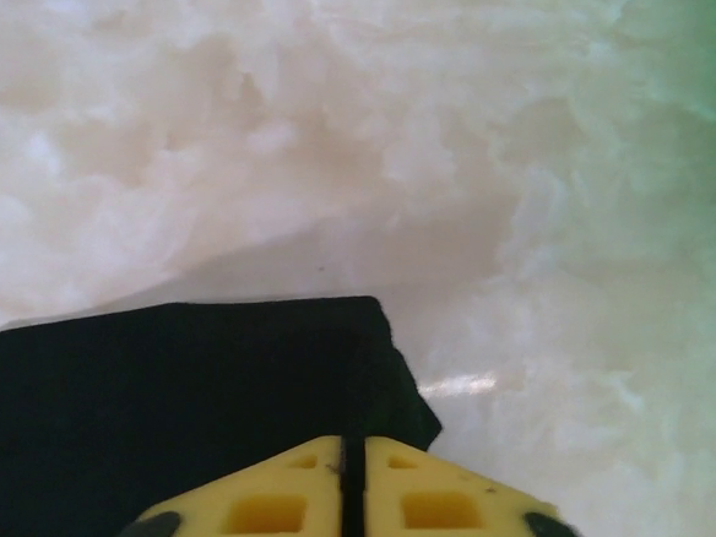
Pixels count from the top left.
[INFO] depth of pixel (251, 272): 16.9 cm
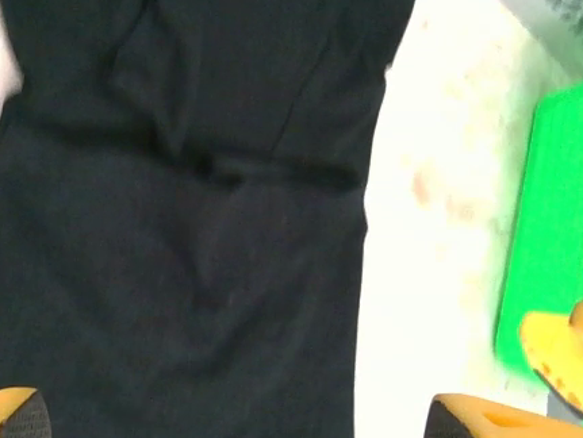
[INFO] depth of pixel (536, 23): 58.8 cm
